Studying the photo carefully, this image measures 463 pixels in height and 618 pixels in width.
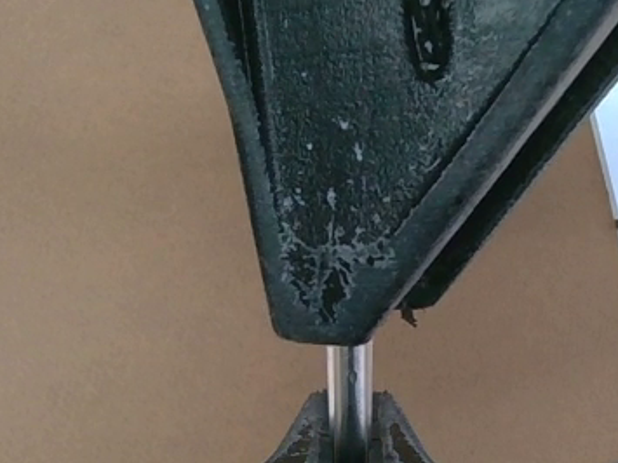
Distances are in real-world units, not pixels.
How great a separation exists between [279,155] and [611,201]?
0.861 feet

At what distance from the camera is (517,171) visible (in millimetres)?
96

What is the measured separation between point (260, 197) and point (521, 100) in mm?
30

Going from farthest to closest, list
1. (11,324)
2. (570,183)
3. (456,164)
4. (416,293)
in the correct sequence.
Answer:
(570,183), (11,324), (416,293), (456,164)

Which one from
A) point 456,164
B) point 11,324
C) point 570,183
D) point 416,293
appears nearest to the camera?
point 456,164

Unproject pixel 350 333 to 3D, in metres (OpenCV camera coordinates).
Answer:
(0.005, 0.012, 0.086)

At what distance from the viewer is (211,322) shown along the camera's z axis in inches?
11.26

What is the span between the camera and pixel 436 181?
2.97 inches

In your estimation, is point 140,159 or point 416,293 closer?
point 416,293

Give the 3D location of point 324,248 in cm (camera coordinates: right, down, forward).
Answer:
(0.2, 0.2, 8.3)

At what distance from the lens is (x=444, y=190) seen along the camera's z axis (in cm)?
7.6

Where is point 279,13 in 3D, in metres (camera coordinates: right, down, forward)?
(-0.003, -0.022, 0.078)

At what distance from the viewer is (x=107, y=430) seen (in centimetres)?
27.6

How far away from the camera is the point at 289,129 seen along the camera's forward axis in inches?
3.19

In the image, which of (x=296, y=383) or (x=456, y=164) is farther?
(x=296, y=383)

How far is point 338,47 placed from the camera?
0.076m

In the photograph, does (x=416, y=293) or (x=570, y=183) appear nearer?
(x=416, y=293)

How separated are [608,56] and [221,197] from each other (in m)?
0.216

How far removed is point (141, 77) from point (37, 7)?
4.4cm

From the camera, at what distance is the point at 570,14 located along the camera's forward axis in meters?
0.066

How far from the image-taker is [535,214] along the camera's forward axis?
0.307m

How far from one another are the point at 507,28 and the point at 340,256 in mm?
29

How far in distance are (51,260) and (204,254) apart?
55 millimetres
